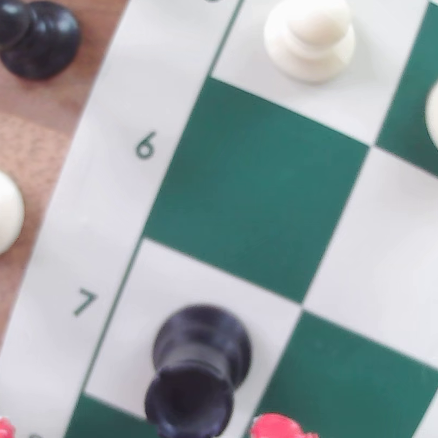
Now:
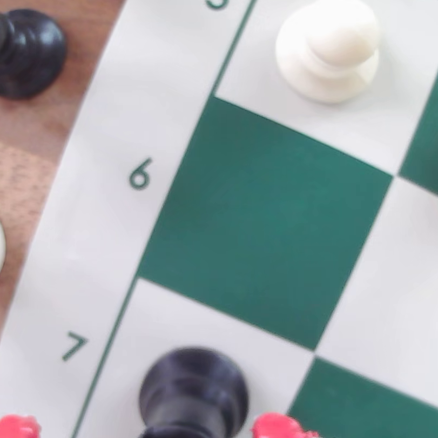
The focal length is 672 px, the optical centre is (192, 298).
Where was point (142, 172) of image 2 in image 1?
[147, 143]
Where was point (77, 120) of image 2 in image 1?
[90, 98]
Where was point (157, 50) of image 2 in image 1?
[160, 38]
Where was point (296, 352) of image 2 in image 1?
[286, 306]
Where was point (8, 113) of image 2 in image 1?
[28, 93]
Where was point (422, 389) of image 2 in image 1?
[402, 341]
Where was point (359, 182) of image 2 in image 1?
[339, 152]
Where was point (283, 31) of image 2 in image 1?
[270, 20]
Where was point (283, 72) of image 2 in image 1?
[271, 55]
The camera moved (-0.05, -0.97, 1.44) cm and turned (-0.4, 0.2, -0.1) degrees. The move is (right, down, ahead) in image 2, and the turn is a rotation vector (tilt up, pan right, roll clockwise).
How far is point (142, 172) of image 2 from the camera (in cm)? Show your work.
In image 1: (147, 143)
Lens distortion: too large to triangulate
Depth by eye ≈ 12.0 cm
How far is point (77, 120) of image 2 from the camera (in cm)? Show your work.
In image 1: (90, 98)
Lens distortion: too large to triangulate
Depth by eye ≈ 11.9 cm
